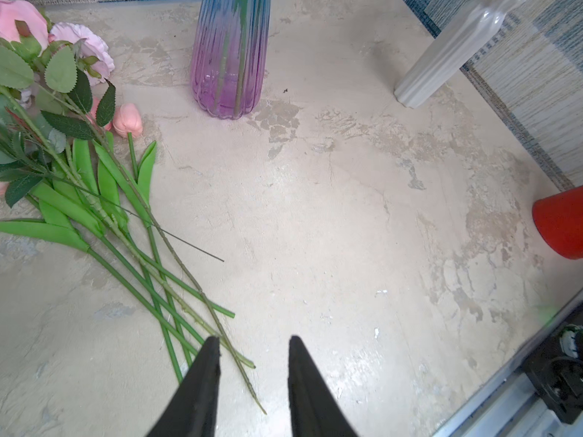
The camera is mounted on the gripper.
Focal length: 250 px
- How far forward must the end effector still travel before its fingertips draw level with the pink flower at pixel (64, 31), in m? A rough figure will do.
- 0.29 meters along the approach axis.
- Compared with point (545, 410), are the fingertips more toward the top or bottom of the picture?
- The fingertips are nearer the top of the picture than point (545, 410).
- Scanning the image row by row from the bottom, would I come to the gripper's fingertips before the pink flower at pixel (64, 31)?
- Yes.
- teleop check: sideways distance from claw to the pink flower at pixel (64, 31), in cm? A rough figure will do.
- Roughly 23 centimeters to the left.
